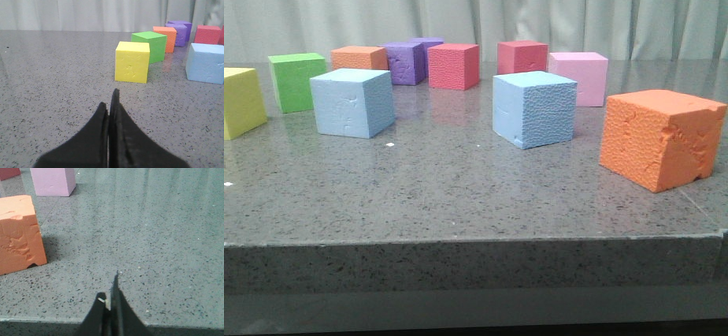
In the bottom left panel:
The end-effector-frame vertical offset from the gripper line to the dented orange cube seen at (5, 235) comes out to 0.009 m up.
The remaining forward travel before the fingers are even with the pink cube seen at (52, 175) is 0.311 m.
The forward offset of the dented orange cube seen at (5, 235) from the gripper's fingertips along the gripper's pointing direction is 0.099 m.
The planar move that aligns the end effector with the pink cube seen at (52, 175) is 0.101 m left and 0.054 m up.
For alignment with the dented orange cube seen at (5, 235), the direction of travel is left.
